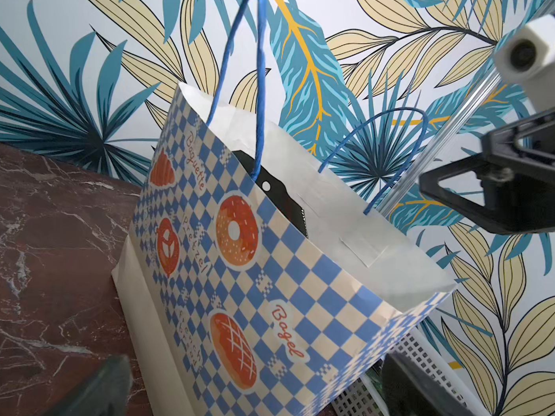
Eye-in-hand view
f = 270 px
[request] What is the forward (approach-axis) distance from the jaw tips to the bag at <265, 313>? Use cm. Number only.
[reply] 5.8
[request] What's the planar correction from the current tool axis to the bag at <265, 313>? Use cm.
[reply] 0.6 to the right / 3.7 down
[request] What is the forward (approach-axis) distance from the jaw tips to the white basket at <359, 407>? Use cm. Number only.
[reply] 15.2
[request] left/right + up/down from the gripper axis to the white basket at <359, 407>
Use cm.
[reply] 14.4 to the right / 30.0 down
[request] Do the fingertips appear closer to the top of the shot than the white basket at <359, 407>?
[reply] yes
